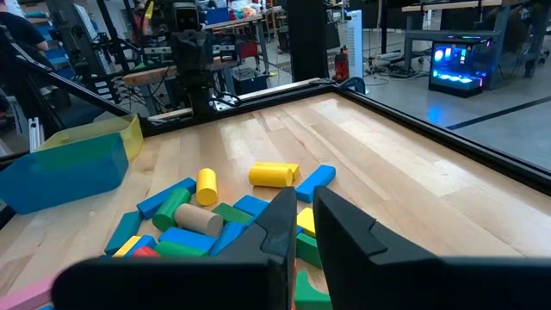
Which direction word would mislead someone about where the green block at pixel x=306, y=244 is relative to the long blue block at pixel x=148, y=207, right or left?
left
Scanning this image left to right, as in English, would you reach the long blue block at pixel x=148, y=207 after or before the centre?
before
